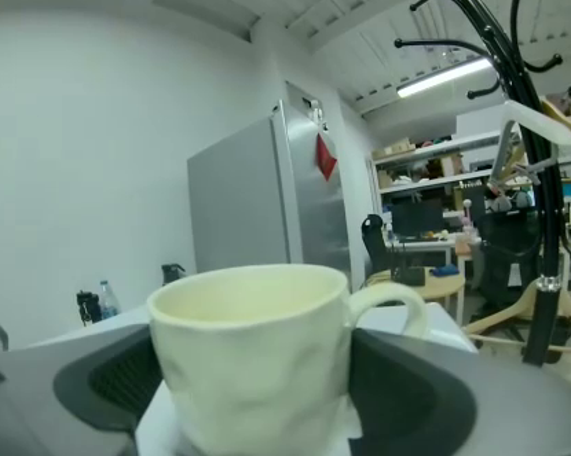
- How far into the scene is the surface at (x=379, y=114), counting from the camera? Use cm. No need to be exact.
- Roughly 309 centimetres from the viewpoint.
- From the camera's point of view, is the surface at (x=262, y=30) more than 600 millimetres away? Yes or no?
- yes
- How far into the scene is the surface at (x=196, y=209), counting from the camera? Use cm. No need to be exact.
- Somewhere near 86 centimetres.
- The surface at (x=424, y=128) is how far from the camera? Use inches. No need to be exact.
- The camera is 117 inches from the surface at (x=424, y=128).
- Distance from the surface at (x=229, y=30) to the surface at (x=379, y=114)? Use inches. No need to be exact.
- Looks like 107 inches.
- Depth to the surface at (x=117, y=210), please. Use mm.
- 703 millimetres from the camera.
